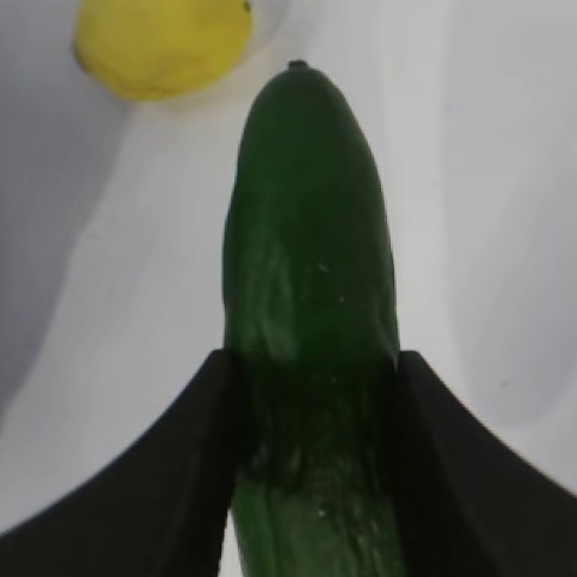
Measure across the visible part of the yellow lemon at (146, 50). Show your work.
Physical span ≈ 7.0 cm
Edge pixels: (75, 50), (242, 50)
Apparent span = 242 - 75 = 167 px
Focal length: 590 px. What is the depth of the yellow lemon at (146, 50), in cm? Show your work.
Depth = focal length · physical span / apparent span = 590 · 7.0 / 167 = 24.7 cm
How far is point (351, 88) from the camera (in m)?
0.253
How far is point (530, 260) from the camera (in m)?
0.245
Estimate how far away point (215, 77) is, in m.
0.251
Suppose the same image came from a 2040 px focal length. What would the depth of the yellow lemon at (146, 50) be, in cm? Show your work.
Depth = focal length · physical span / apparent span = 2040 · 7.0 / 167 = 85.5 cm
